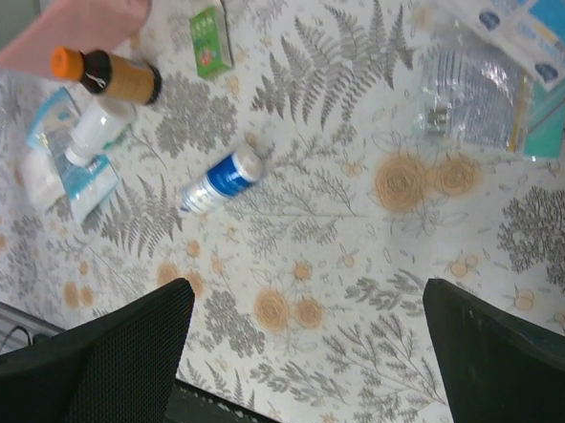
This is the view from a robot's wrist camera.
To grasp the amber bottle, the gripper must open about 1.6 inches.
